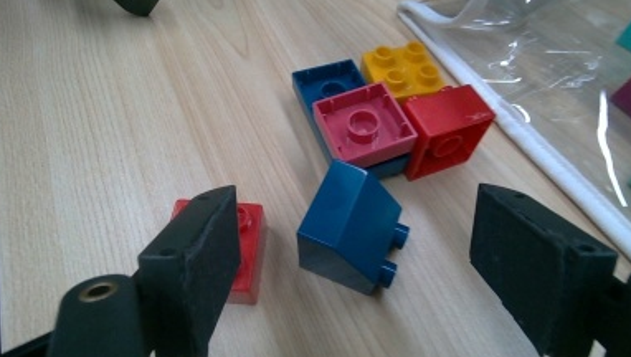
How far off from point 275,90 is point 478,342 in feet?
0.472

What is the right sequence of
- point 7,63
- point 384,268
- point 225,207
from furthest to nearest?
1. point 7,63
2. point 384,268
3. point 225,207

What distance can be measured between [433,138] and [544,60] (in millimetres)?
114

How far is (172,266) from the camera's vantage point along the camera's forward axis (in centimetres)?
6.5

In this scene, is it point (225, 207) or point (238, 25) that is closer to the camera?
point (225, 207)

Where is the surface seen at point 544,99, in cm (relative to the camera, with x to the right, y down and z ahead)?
(11.9, -4.1, 18.4)

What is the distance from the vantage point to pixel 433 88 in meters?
0.161

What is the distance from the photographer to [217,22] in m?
0.215

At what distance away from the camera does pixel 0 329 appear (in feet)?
0.409

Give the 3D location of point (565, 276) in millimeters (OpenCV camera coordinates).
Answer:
(48, 19, 66)

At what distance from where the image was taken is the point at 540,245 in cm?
7.2

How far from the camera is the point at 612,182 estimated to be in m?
0.158

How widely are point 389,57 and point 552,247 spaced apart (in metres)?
0.120

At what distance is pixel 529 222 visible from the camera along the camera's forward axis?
3.00 inches

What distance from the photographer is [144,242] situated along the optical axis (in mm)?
142

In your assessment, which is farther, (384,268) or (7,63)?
(7,63)

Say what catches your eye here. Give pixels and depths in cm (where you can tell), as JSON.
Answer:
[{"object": "blue block", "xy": [351, 225], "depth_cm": 11.4}, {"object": "red block", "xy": [245, 252]}]

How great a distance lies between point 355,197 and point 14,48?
210 millimetres
